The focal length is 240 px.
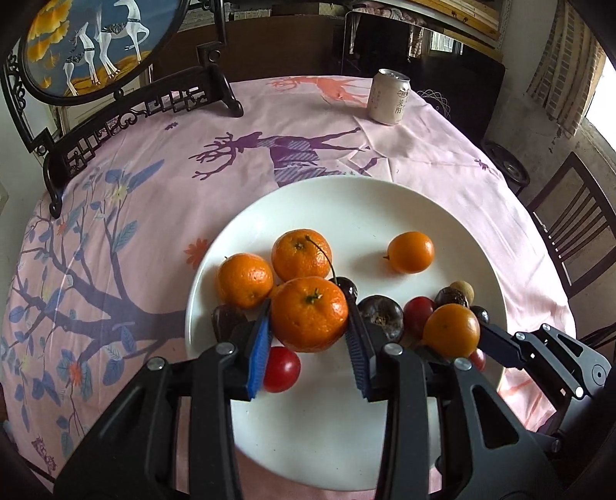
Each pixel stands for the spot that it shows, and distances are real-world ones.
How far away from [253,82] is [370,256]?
48.2 cm

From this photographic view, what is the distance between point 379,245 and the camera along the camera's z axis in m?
0.21

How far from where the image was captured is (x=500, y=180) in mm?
285

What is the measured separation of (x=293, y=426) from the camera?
0.415 feet

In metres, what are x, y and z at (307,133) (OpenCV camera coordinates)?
(-0.001, -0.157, 0.311)

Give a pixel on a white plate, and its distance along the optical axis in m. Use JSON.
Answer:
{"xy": [346, 442], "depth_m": 0.121}

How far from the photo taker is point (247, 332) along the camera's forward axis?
9.3cm

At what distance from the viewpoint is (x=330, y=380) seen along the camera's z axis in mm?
148

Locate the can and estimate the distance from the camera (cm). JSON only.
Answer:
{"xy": [389, 96], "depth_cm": 30.5}

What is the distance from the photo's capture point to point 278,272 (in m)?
0.17

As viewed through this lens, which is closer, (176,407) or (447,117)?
(176,407)

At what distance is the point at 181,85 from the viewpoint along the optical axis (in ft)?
0.97

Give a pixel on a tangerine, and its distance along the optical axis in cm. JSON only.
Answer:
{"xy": [308, 314], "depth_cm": 10.9}

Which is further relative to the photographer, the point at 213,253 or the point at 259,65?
the point at 259,65

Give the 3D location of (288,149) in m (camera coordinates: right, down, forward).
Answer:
(-0.025, -0.119, 0.284)

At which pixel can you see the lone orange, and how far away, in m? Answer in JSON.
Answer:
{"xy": [411, 252], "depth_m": 0.175}

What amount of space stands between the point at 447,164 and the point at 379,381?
328mm

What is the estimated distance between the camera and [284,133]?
0.31 metres

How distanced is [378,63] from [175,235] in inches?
112.24

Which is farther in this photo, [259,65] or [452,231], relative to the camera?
[259,65]

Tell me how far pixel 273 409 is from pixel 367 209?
18.7cm
